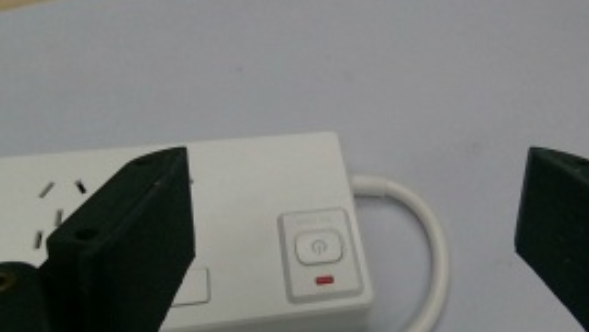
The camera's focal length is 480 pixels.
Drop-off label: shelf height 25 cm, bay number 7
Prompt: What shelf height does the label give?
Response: The label gives a shelf height of 25 cm.

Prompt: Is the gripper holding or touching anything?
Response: It doesn't appear to be.

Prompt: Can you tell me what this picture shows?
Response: A white power strip with a power button and a cable lies on a pale surface, seen between two dark gripper jaws.

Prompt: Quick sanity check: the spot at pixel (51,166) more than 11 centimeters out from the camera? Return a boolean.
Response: true

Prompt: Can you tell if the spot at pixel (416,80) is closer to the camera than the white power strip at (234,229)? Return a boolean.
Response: false

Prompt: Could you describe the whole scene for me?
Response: A white power strip lies on a plain, pale bluish-grey surface, with socket slots on the left and a button marked with a power symbol near its right end. A small red indicator sits below the button, and a white cable curves out from the right side. Two dark gripper jaws frame the view, the left one covering part of the strip.

